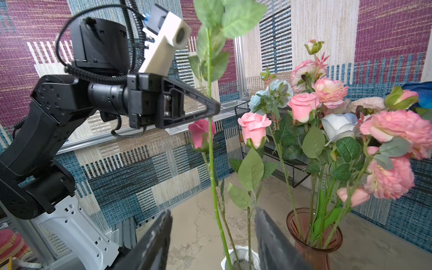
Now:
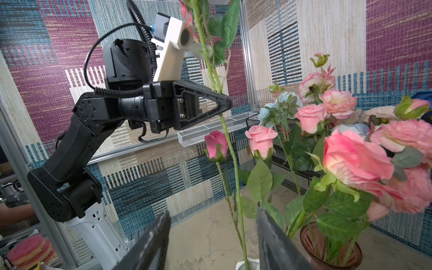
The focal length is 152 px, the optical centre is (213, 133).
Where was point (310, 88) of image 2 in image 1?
[302, 76]
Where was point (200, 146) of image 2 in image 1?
[187, 134]
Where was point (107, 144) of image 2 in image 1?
[84, 131]
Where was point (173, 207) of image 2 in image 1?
[159, 195]
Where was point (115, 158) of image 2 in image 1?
[94, 145]
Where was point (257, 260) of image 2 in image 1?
[246, 248]
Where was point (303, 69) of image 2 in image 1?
[294, 57]
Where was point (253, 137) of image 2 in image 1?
[247, 125]
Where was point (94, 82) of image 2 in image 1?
[66, 59]
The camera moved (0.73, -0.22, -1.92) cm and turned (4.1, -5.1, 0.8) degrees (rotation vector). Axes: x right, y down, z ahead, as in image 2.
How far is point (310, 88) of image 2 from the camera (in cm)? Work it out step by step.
Match in image 1: (302, 76)
Lens distortion: small
With the camera's turn undone = (302, 76) rotated by (-4.1, 5.1, -0.8) degrees = (318, 84)
Shift in x = 318 − 310 = 8 px, too small to triangulate
Estimated depth ≈ 37.8 cm
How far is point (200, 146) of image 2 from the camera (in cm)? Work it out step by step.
Match in image 1: (187, 134)
Lens distortion: small
With the camera's turn undone = (187, 134) rotated by (-4.1, 5.1, -0.8) degrees = (201, 145)
Shift in x = 201 − 200 = 1 px, too small to triangulate
Estimated depth ≈ 82.2 cm
